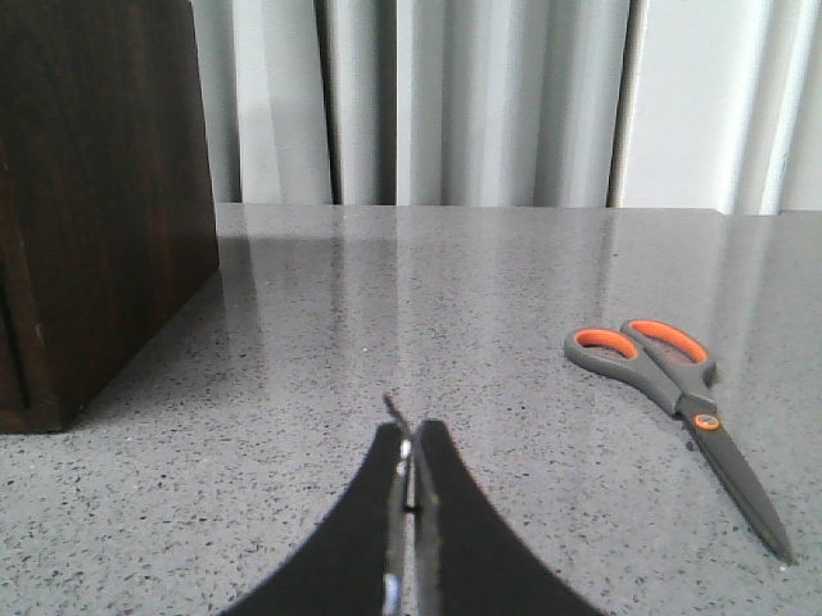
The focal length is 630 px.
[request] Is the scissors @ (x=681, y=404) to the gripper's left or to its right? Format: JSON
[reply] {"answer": "right"}
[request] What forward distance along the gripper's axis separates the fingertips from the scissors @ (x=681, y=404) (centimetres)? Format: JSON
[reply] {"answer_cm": 17.5}
